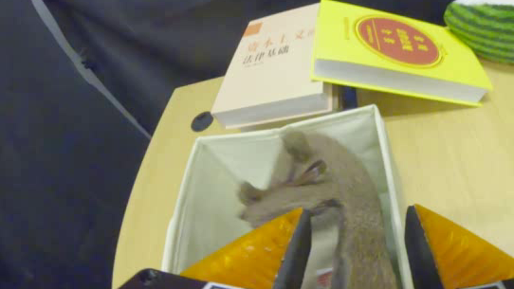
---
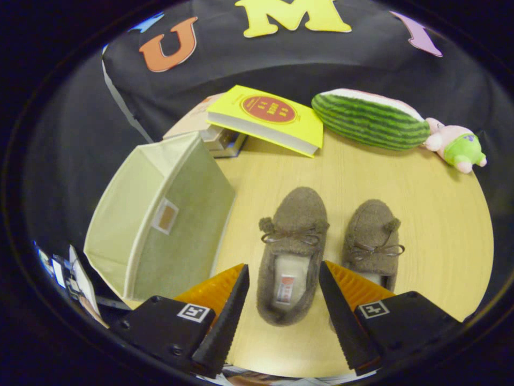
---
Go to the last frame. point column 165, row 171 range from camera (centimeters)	34
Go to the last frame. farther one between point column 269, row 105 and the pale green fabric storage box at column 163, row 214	point column 269, row 105
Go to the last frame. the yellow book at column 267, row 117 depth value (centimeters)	34
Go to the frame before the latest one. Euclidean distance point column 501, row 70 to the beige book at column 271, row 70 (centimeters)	39
